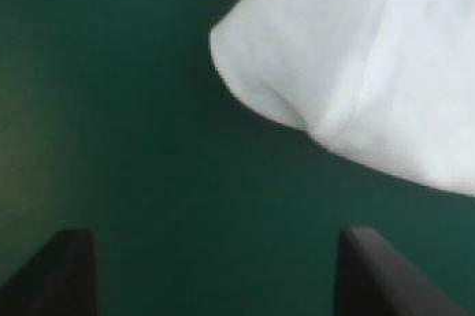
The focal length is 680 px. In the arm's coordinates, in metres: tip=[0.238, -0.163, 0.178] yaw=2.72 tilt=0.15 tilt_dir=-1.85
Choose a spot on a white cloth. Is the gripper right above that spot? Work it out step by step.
White cloth: at (448, 17)
Going straight down, the gripper lands at: (223, 132)
Offset right in the image: about 0.070 m
Offset up in the image: about 0.035 m
Image right, in the arm's axes = (cos(yaw), sin(yaw)) = (cos(2.72), sin(2.72)) = (-0.912, 0.409)
Image up, in the arm's axes = (-sin(yaw), cos(yaw)) = (-0.409, -0.912)
Move = offset right * image right + offset up * image up = 0.070 * (-0.912, 0.409) + 0.035 * (-0.409, -0.912) = (-0.078, -0.003) m
Goal = tip + move = (0.238, -0.163) + (-0.078, -0.003) = (0.160, -0.166) m
Distance to move = sqrt((-0.078)^2 + (-0.003)^2) = 0.078 m
Lined up (within 0.02 m)? 0.078 >= 0.02, so no
